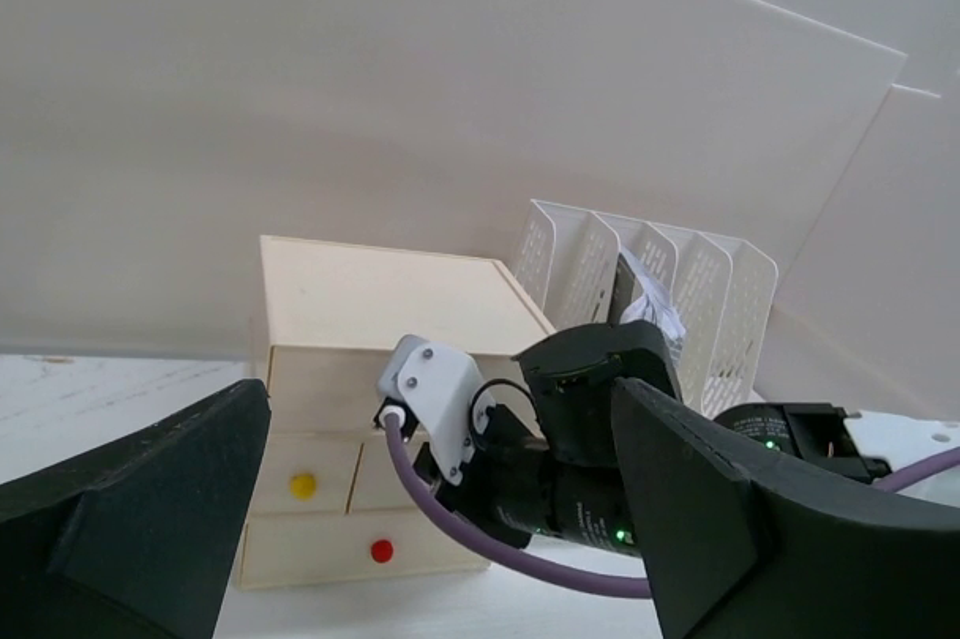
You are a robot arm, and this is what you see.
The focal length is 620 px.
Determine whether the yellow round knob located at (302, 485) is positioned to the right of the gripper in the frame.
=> No.
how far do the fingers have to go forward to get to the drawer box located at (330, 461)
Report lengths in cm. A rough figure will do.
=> About 13 centimetres.
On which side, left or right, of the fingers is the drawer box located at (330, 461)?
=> Left.
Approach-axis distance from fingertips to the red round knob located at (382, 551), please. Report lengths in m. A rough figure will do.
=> About 0.10 metres.
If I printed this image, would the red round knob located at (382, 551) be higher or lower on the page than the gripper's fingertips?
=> Lower.
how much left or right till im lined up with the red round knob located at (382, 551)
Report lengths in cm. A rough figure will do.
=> Left: 6 centimetres.
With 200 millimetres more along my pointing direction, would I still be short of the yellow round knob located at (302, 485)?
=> No.
